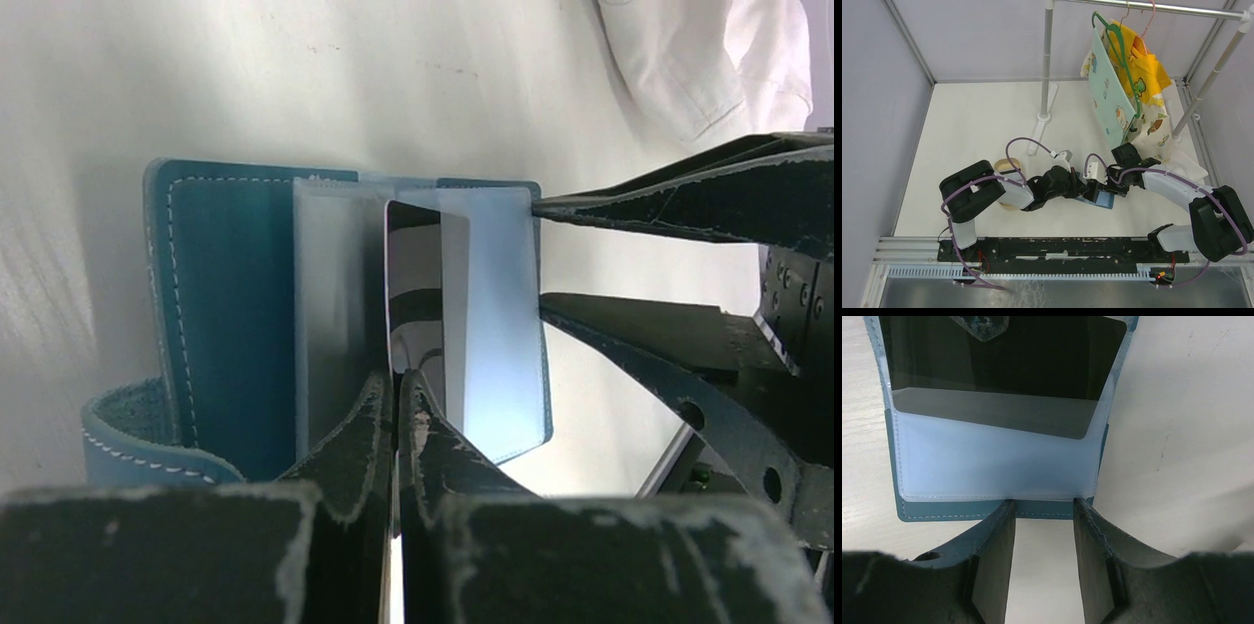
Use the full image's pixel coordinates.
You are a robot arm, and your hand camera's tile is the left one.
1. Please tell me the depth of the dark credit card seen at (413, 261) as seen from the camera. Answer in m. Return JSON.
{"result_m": 0.152}
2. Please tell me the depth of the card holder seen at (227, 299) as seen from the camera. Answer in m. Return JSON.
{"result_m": 0.124}
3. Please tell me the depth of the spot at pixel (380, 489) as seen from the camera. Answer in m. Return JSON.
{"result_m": 0.076}
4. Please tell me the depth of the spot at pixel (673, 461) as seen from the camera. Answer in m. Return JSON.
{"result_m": 0.348}
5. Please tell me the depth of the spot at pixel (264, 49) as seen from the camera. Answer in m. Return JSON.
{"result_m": 0.135}
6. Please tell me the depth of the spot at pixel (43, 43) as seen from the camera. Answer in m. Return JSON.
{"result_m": 0.102}
